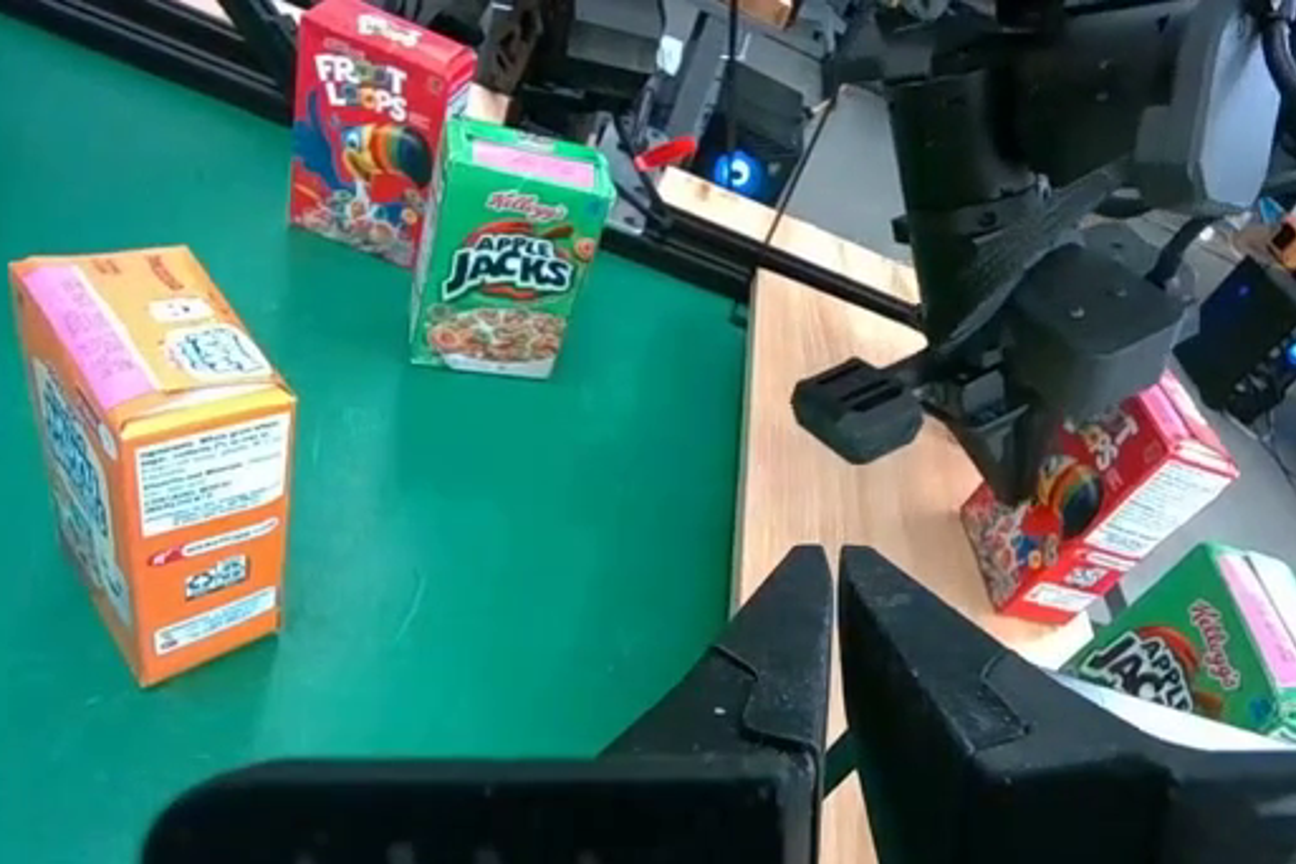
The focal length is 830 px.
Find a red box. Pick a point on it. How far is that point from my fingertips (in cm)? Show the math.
Where the fingertips would meet: pixel (848, 592), depth ≈ 10.9 cm
Red box: pixel (1143, 468), depth ≈ 34.7 cm
Ahead = object depth − fingertip depth = 34.7 − 10.9 = 23.8 cm
Right of the fingertips ≈ 14.8 cm
Down from the fingertips ≈ -1.1 cm
Total distance = √(ahead² + right² + down²) = √(23.8² + 14.8² + (-1.1)²) = 28.0 cm
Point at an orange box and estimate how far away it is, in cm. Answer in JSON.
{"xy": [160, 395], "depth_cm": 20.4}
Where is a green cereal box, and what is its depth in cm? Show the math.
Pixel: (519, 185)
Edges: (424, 236), (586, 273)
Apparent size = √((586 − 424)² + (273 − 236)²) = 166 px
Actual size ≈ 7.6 cm
Depth = focal length × actual size ÷ apparent size = 830 × 7.6 ÷ 166 = 38.0 cm
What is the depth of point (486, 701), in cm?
31.3
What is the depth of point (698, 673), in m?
0.072
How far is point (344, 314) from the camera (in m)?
0.430
